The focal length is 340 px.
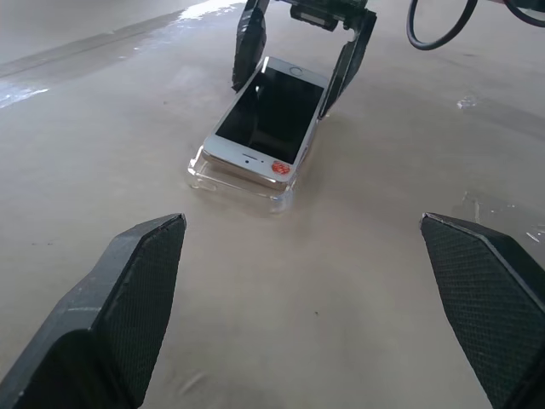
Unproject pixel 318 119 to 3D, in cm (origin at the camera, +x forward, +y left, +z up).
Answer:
(22.2, -3.0, 5.7)

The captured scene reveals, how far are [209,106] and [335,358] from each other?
16.6cm

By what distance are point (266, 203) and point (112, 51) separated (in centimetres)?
18.4

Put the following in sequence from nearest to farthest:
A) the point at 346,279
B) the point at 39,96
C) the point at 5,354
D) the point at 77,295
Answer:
1. the point at 77,295
2. the point at 5,354
3. the point at 346,279
4. the point at 39,96

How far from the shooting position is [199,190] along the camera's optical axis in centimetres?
16.9

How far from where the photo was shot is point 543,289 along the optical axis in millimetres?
62

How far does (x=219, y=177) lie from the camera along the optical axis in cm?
17.8

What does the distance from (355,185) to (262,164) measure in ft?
0.175

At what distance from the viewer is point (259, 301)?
13.2 cm

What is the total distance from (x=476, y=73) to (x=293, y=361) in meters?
0.332

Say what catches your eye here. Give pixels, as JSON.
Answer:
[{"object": "clear plastic phone case", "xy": [240, 181]}]

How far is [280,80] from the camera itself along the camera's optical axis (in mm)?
241

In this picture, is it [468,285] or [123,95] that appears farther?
[123,95]

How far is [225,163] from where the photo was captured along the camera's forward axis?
0.599 ft

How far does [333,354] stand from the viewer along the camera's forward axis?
0.121 meters

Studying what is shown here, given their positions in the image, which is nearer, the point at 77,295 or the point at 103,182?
the point at 77,295

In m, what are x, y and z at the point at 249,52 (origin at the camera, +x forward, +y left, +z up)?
(0.233, 0.017, 0.108)

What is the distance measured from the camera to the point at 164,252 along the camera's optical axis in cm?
8.5
